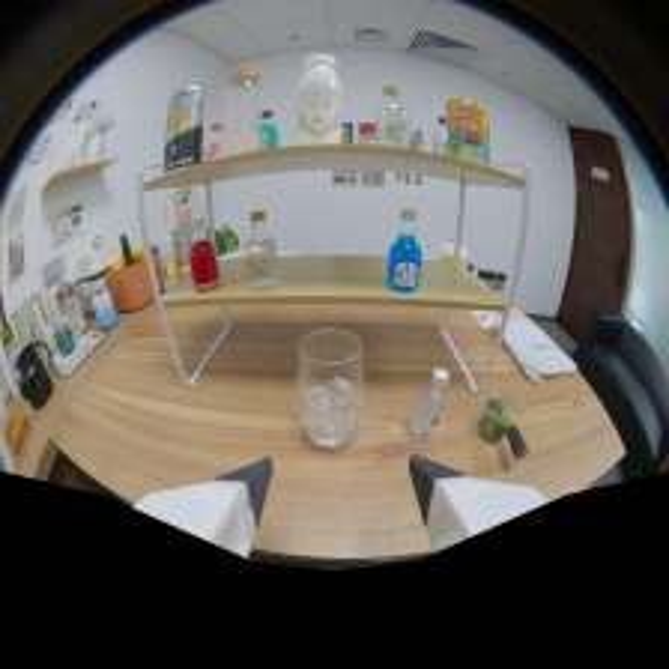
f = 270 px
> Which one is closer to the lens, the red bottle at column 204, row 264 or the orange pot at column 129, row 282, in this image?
I'd say the red bottle.
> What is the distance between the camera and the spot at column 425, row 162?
About 22.3 centimetres.
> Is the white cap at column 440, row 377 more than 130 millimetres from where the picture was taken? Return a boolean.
true
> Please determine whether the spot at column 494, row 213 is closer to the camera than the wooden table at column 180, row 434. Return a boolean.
false
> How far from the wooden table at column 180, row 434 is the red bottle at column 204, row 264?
I get 23.5 centimetres.
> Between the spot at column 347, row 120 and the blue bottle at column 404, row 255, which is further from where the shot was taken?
The spot at column 347, row 120 is the farther one.
